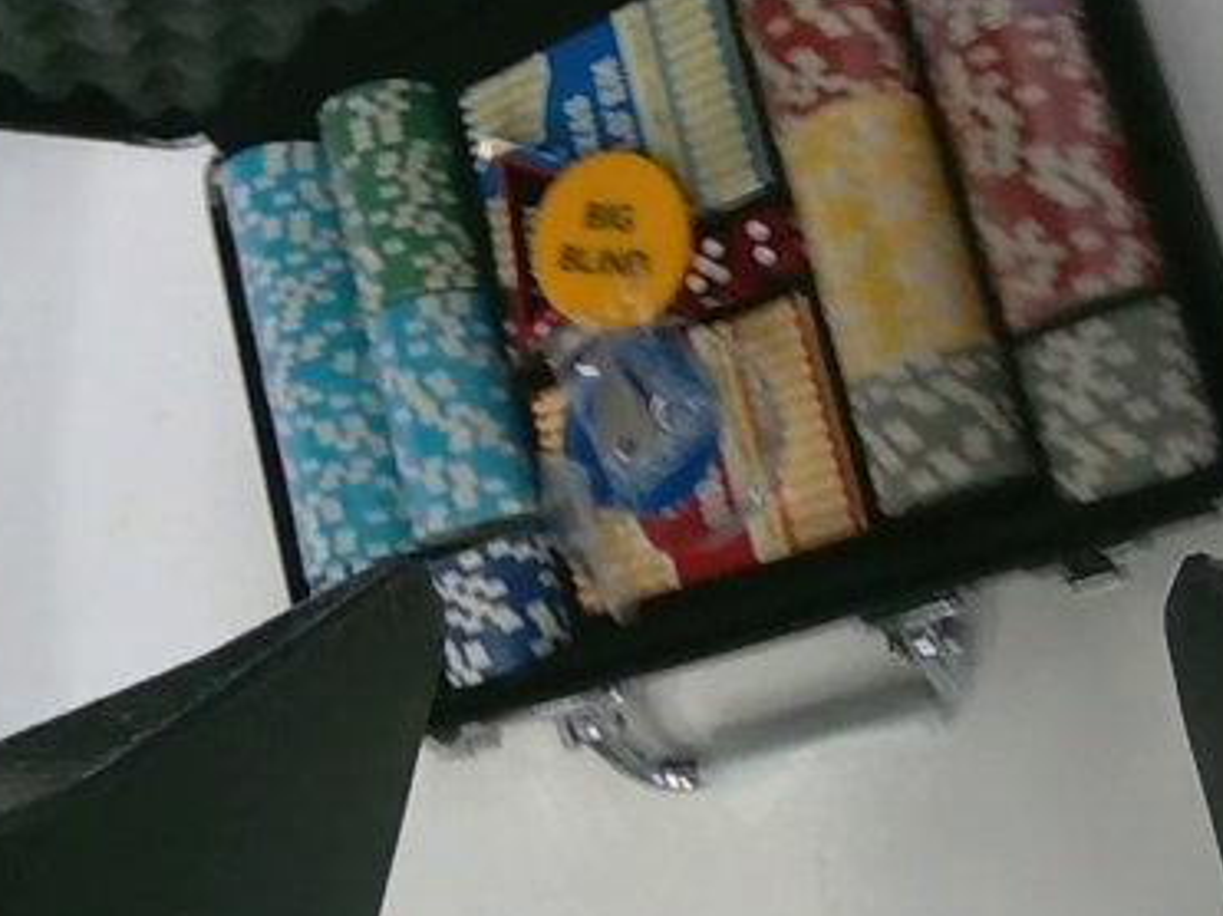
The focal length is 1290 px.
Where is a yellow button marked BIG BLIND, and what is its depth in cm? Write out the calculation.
Location: (614, 235)
Endpoints: (609, 153), (609, 327)
Span in pixels = 327 - 153 = 174 px
Real span ≈ 4.8 cm
Distance = focal length * real span / span in pixels = 1290 * 4.8 / 174 = 35.6 cm
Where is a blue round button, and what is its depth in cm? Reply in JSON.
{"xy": [637, 426], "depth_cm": 34.5}
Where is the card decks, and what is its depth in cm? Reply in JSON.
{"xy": [647, 87], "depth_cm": 36.2}
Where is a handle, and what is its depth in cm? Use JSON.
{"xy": [815, 736], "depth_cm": 35.6}
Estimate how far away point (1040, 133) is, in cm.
29.6
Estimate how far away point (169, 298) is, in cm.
47.8
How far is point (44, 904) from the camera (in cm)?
7.4
